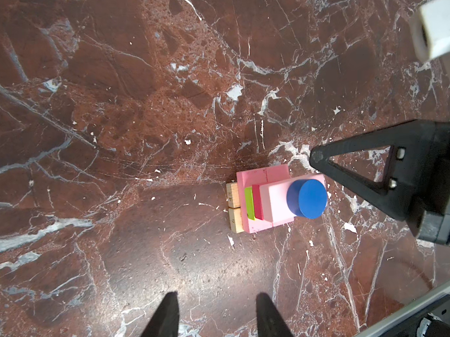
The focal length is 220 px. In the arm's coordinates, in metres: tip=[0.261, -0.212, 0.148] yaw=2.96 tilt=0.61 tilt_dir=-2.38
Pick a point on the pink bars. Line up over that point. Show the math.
Pink bars: at (264, 175)
Where the gripper would land: (165, 238)
Gap right in the image ≈ 0.097 m
Gap up in the image ≈ 0.060 m
Image right, in the arm's axes = (cos(yaw), sin(yaw)) = (cos(2.96), sin(2.96)) = (-0.984, 0.181)
Image up, in the arm's axes = (-sin(yaw), cos(yaw)) = (-0.181, -0.984)
Move = gap right · image right + gap up · image up = 0.097 · (-0.984, 0.181) + 0.060 · (-0.181, -0.984) = (-0.106, -0.041) m
Goal = tip + move = (0.261, -0.212) + (-0.106, -0.041) = (0.155, -0.253) m
Distance to move = √((-0.106)² + (-0.041)²) = 0.114 m
Lined up before the move (within 0.02 m)? 0.114 ≥ 0.02, so no
